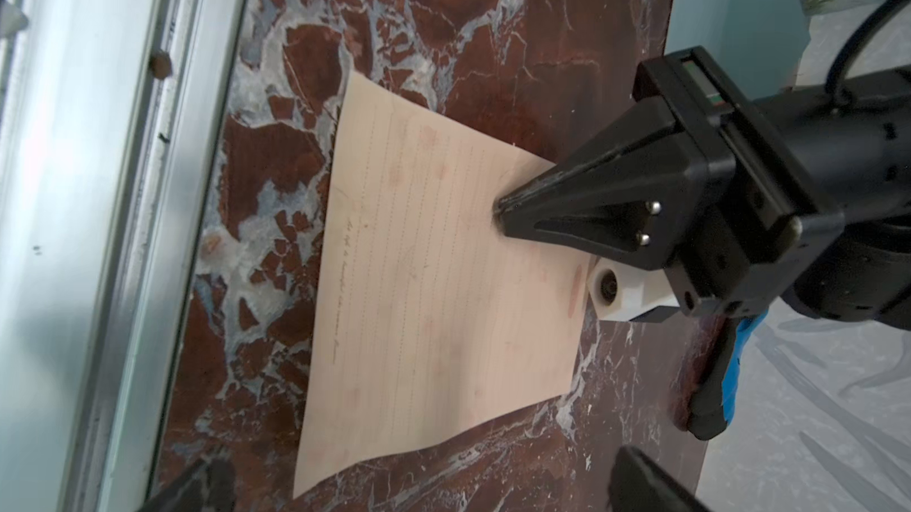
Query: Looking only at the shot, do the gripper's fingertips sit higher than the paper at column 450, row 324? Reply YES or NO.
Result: NO
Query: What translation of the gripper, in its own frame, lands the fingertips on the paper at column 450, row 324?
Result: right by 1.3 centimetres / down by 3.0 centimetres / forward by 8.9 centimetres
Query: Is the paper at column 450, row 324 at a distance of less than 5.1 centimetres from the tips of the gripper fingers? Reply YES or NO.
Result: NO
